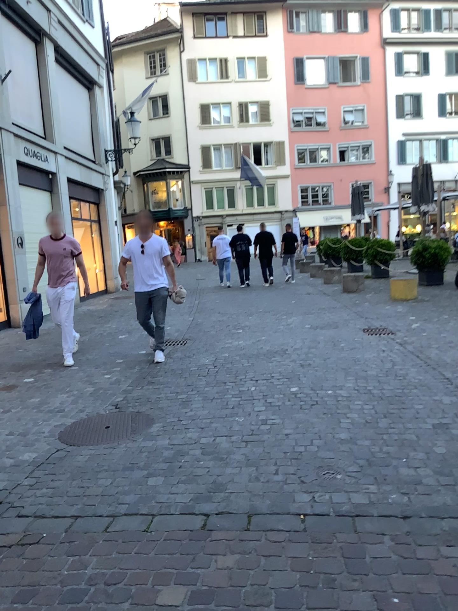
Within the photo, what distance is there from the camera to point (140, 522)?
2436 mm

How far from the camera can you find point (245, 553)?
2105 mm

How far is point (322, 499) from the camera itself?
2.51 metres

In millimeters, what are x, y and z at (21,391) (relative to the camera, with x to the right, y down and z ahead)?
(-1986, 891, 4887)

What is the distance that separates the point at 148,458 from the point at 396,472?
1.48 meters

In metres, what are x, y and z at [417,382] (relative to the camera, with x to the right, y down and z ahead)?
(1.62, 0.71, 4.35)

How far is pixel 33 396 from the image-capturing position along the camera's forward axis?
15.5 feet

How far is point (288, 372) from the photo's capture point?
16.1 ft

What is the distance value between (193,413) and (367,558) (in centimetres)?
216

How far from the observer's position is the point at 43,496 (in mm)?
2818

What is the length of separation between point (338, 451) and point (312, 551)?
1.03m

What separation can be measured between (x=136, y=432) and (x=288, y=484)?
4.64ft

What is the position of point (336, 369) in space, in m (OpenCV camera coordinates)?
(1.04, 0.68, 4.86)

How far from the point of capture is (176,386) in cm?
478

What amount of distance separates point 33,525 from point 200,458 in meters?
1.01

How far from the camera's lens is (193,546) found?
2189 millimetres

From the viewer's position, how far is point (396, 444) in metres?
3.10
